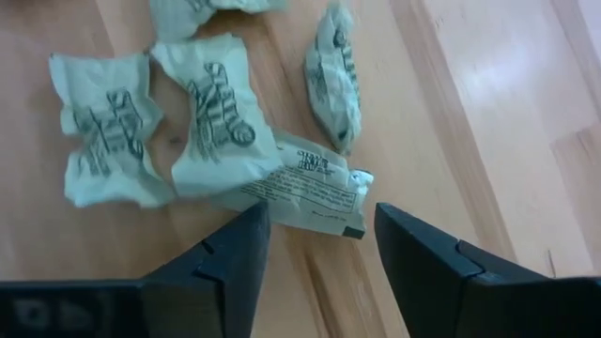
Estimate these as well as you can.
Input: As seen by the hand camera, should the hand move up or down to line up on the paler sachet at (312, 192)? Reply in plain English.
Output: Up, in its own frame.
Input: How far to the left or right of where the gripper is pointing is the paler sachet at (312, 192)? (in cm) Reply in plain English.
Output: 0.6 cm to the left, more or less.
